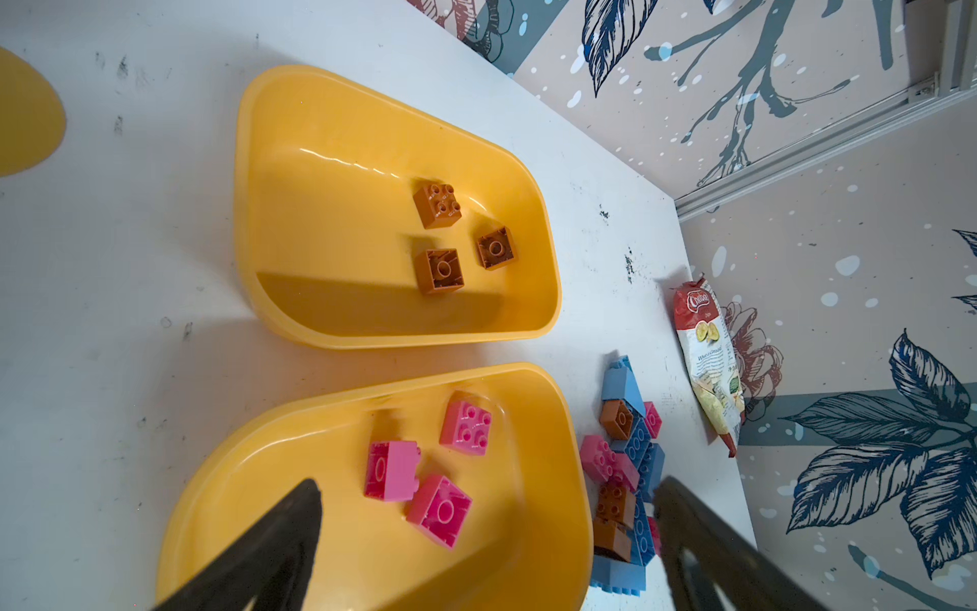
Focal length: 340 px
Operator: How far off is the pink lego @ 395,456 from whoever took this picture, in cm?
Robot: 21.1 centimeters
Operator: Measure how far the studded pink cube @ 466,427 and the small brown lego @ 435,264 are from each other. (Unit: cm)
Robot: 12.3 centimeters
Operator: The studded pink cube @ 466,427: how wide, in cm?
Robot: 3.8 centimeters
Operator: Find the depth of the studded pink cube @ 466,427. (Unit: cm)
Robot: 26.1 centimeters
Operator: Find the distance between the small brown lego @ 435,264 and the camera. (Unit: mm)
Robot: 284 millimeters
